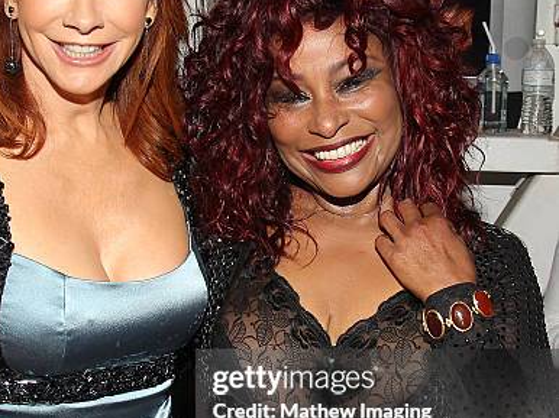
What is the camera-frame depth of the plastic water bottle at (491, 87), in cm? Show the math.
Edge pixels: (493, 52), (493, 132)
True span parallel to the image plane ≈ 19.5 cm
Span in the image = 132 − 52 = 80 px
Focal length ≈ 1140 px
Depth = focal length × true span ÷ span in the image = 1140 × 19.5 ÷ 80 = 277.9 cm
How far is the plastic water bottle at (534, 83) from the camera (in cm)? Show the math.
Edge pixels: (541, 31), (535, 135)
True span parallel to the image plane ≈ 25.9 cm
Span in the image = √((541 − 535)² + (135 − 31)²) = 104 px
Depth = focal length × true span ÷ span in the image = 1140 × 25.9 ÷ 104 = 283.9 cm
